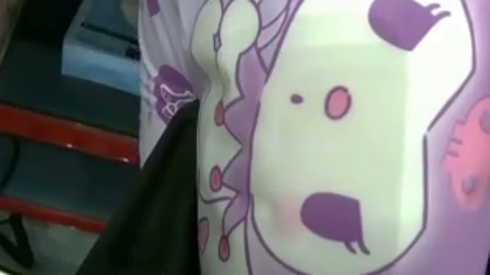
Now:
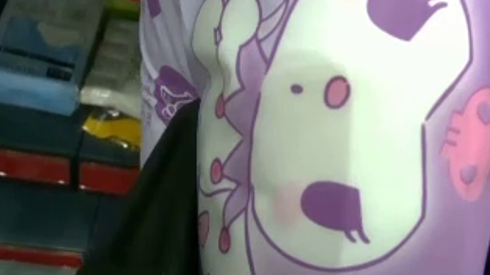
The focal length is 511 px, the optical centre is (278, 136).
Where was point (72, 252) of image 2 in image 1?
hidden
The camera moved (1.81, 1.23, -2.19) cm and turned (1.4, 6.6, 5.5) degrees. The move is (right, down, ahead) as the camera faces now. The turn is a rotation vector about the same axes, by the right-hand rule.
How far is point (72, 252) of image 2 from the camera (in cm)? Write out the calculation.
Match in image 1: hidden, so can't triangulate
Depth ≈ 101.7 cm
